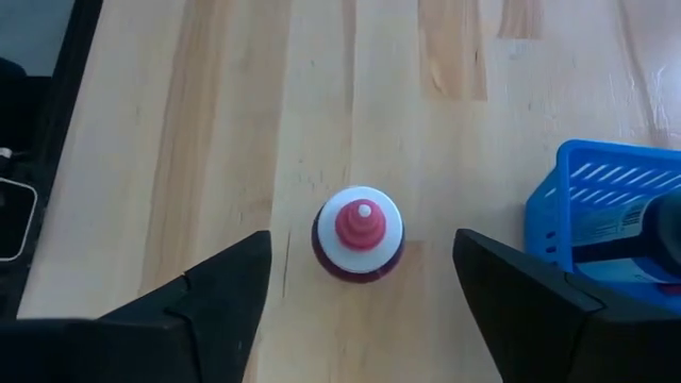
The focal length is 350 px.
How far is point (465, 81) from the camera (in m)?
0.229
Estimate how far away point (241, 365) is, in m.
0.082
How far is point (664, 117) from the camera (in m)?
0.218
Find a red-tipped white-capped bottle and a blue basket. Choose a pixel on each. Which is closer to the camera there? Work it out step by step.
Red-tipped white-capped bottle: pixel (358, 227), depth ≈ 10.2 cm
Blue basket: pixel (607, 175), depth ≈ 16.9 cm
Depths: 10.2 < 16.9
Closer to the camera: red-tipped white-capped bottle
